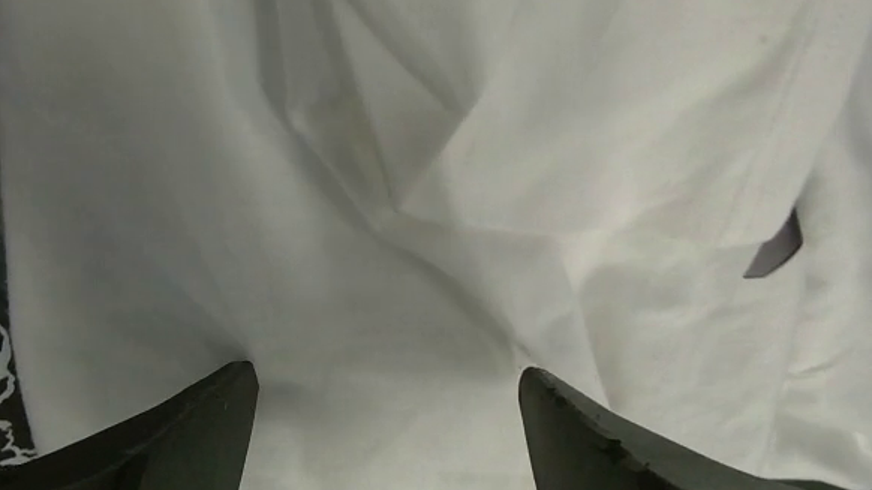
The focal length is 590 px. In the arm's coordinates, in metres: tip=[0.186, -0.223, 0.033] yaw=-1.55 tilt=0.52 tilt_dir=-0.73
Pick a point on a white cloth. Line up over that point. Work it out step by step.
White cloth: pixel (403, 174)
Going straight down, the gripper lands at: (372, 360)
Offset right in the image ≈ 0.007 m
Offset up in the image ≈ 0.051 m
Image right, in the arm's axes = (cos(yaw), sin(yaw)) = (cos(-1.55), sin(-1.55)) = (0.021, -1.000)
Image up, in the arm's axes = (-sin(yaw), cos(yaw)) = (1.000, 0.021)
Move = offset right * image right + offset up * image up = 0.007 * (0.021, -1.000) + 0.051 * (1.000, 0.021) = (0.051, -0.006) m
Goal = tip + move = (0.186, -0.223) + (0.051, -0.006) = (0.237, -0.229) m
Distance to move = sqrt(0.051^2 + (-0.006)^2) = 0.051 m
Lined up already (within 0.02 m)? 0.051 >= 0.02, so no
